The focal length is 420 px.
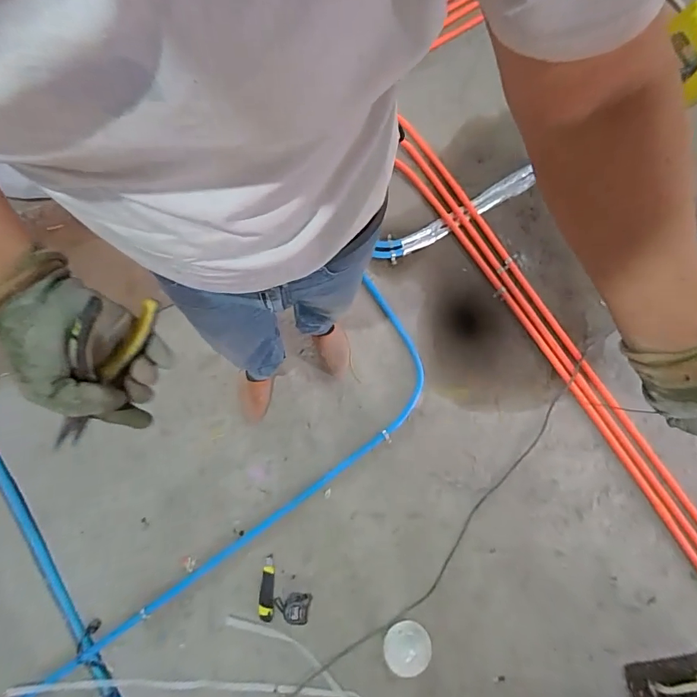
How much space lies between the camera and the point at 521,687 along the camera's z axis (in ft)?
3.820

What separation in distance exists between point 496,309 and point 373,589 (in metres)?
0.904

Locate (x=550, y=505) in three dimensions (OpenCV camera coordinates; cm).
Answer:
(59.6, 46.1, 125.0)

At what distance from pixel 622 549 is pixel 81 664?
150.8cm

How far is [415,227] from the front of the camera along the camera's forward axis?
1.362 meters

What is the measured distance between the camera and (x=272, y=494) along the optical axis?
1.227m

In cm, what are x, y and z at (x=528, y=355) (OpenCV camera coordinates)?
(55.7, 2.1, 129.8)

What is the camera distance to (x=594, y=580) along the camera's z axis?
1.198 metres

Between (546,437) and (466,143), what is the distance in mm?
1007

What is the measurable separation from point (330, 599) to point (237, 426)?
0.538 metres

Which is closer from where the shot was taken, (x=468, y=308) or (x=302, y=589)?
(x=302, y=589)

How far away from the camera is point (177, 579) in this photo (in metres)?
1.175

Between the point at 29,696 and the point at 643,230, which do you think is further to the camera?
the point at 29,696

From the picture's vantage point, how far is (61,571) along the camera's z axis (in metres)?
1.157

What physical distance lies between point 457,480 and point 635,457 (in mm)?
531

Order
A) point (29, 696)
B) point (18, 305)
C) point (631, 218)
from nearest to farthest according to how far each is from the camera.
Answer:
point (631, 218) → point (18, 305) → point (29, 696)

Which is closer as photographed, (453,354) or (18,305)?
(18,305)

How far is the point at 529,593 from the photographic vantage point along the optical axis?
3.950ft

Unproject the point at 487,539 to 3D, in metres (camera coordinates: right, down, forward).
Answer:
(0.400, 0.547, 1.223)

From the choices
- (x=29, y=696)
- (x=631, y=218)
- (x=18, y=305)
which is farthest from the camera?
(x=29, y=696)

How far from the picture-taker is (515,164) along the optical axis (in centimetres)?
137.3

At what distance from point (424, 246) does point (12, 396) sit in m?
1.328

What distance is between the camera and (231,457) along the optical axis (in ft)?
3.984
